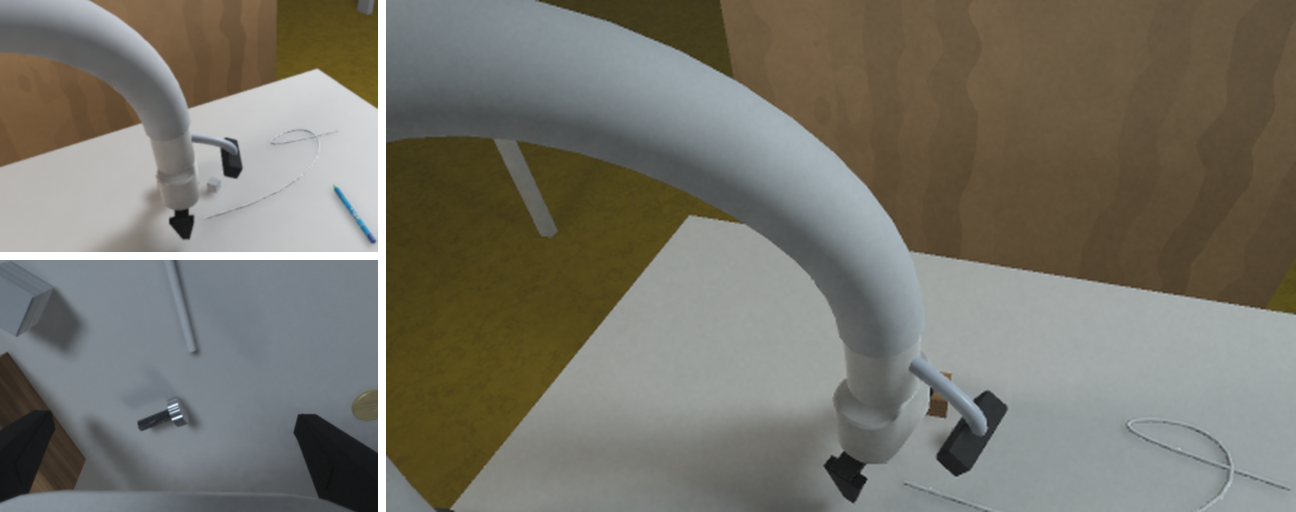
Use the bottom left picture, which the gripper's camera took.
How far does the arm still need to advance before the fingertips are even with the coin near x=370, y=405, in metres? Looks like 0.017 metres.
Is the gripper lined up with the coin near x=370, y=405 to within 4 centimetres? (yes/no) No
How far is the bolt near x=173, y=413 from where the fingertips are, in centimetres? 0.7 centimetres away.
